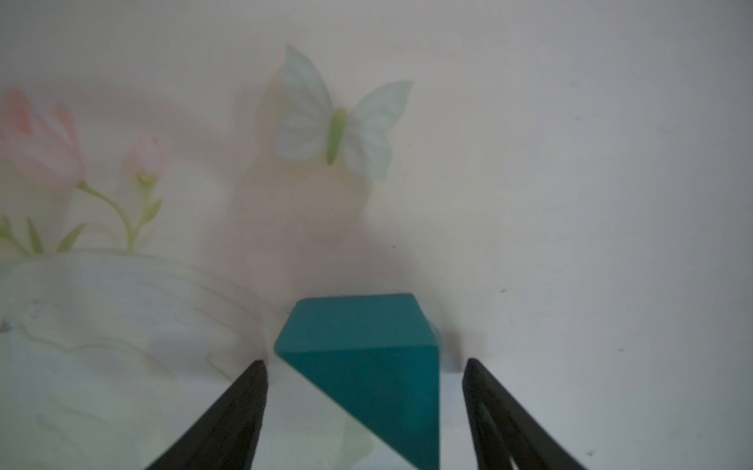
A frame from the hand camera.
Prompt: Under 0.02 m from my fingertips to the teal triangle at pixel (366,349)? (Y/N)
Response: N

